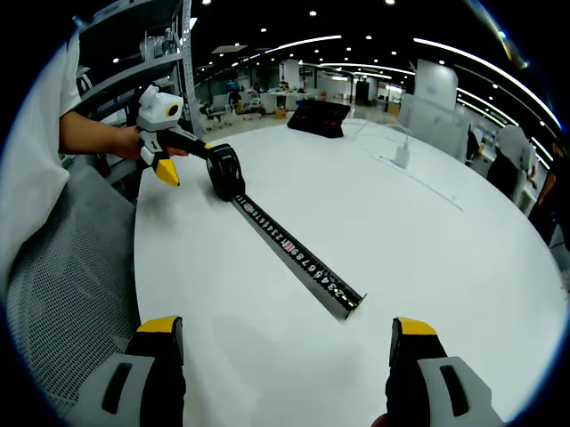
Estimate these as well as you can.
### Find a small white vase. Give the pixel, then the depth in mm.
not in view

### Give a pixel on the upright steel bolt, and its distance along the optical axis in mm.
upright steel bolt not found

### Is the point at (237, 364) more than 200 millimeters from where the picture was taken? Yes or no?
no

